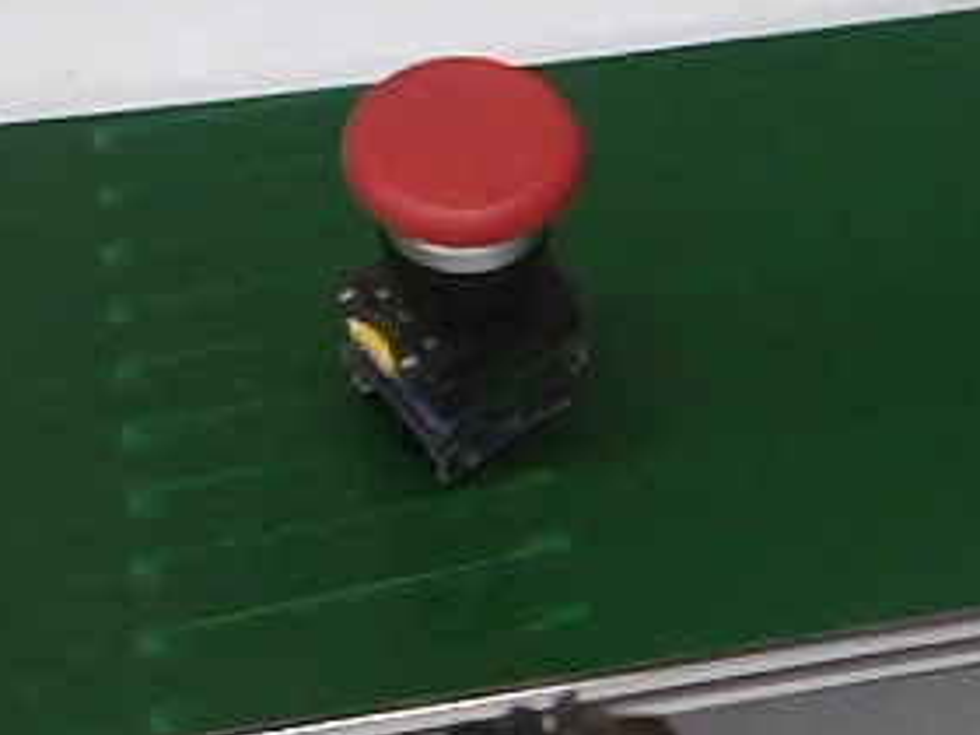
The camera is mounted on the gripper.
Depth estimate for the red button, please. Measure in centimetres. Answer: About 27.5 cm.
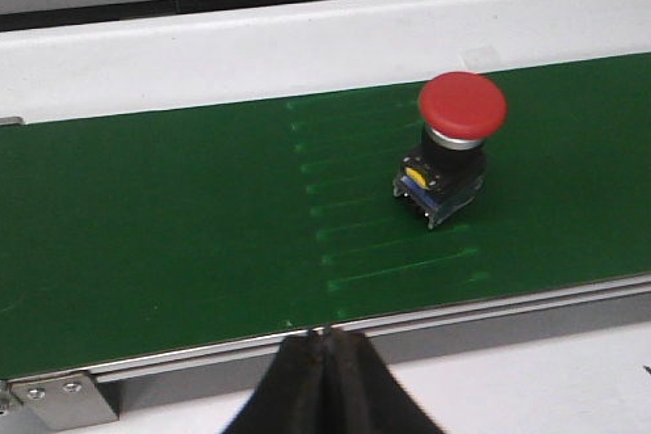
Depth estimate for the red button, please. Measure in centimetres. Answer: About 27.9 cm.
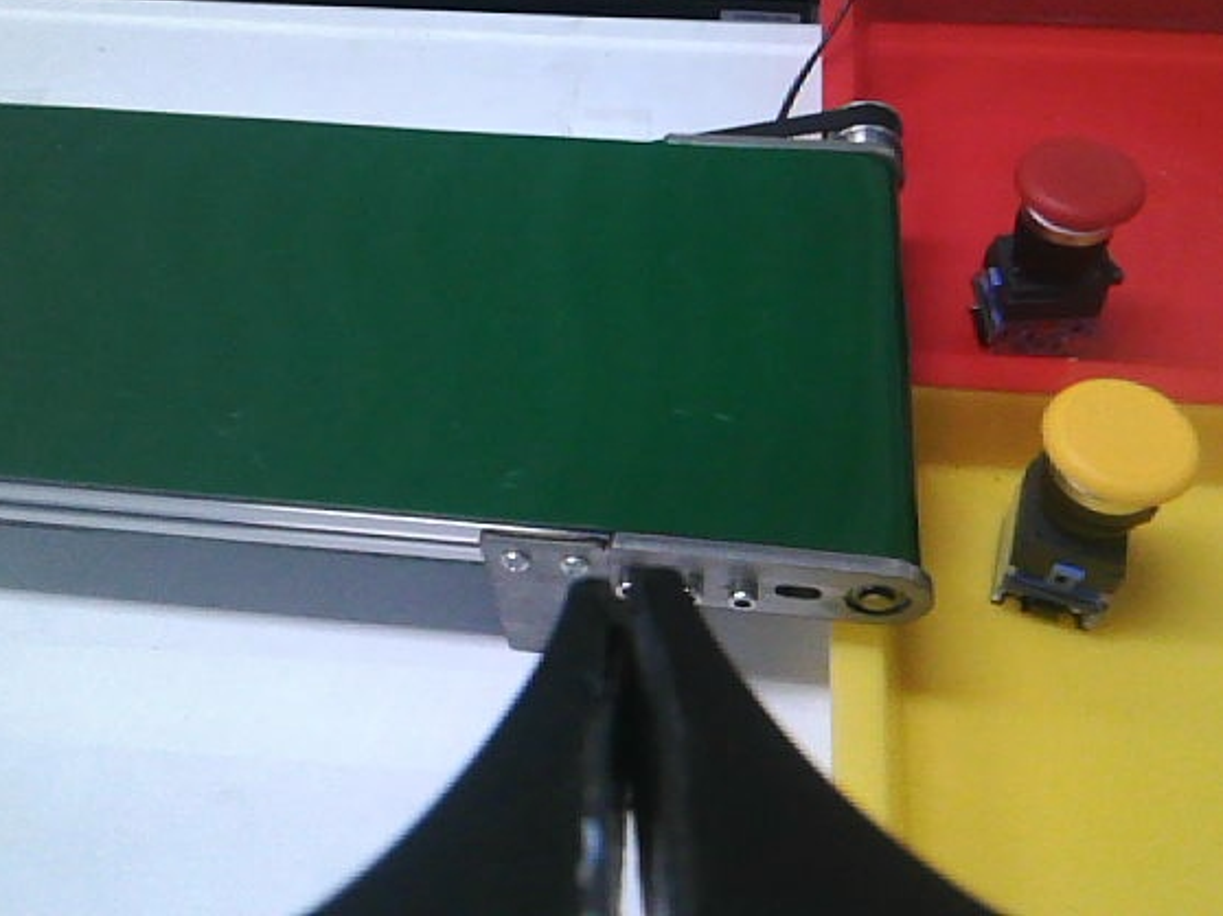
Depth estimate for the yellow button @ (1121, 445), please. Measure in centimetres. Answer: About 27.5 cm.
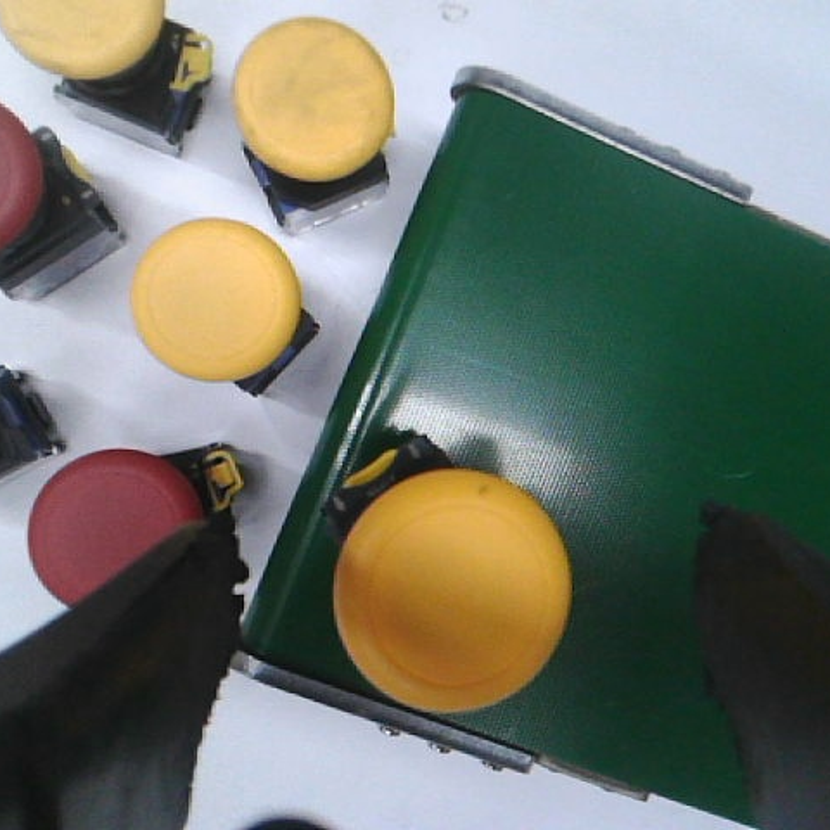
Depth estimate for the yellow button @ (452, 578), please. Measure in centimetres. Answer: About 13.1 cm.
